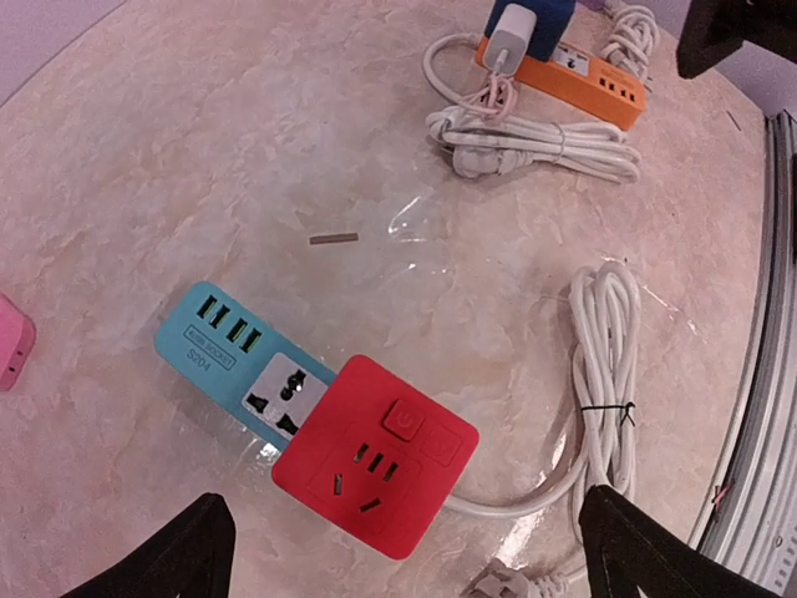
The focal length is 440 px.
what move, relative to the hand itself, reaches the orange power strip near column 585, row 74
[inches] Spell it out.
six inches right / five inches up / twelve inches forward
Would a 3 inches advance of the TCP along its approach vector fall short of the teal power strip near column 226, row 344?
yes
